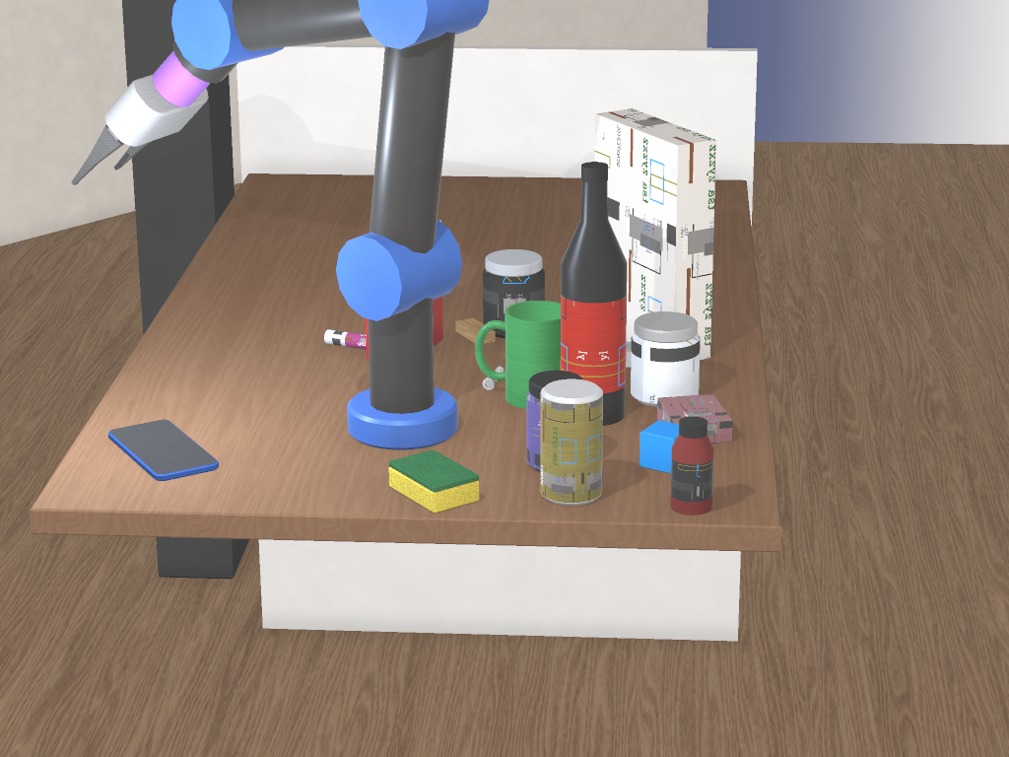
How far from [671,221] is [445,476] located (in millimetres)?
526

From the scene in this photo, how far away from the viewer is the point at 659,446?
2.541 meters

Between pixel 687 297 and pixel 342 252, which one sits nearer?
pixel 342 252

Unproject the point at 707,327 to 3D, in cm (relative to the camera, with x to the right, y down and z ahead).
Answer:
(25.2, -6.3, 287.4)

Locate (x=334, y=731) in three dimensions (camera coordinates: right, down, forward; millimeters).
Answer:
(-268, 558, 3658)

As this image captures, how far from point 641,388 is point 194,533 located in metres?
0.581

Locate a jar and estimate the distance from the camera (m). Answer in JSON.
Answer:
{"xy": [664, 357], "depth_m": 2.705}

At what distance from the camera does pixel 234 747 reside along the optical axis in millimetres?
3613

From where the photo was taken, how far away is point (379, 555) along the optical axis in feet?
12.908

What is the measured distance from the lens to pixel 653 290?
2.872 meters

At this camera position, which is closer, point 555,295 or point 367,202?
point 555,295

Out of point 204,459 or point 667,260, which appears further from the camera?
point 667,260

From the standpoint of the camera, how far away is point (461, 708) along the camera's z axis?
3.728 meters

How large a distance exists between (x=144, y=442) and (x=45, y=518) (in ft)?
0.619

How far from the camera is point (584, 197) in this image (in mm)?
2611

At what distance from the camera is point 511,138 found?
12.020 ft

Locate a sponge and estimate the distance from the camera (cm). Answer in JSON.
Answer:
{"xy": [434, 481], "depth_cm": 245.0}

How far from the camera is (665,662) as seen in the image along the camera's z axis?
12.699 ft

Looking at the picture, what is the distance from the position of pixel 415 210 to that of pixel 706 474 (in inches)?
17.04
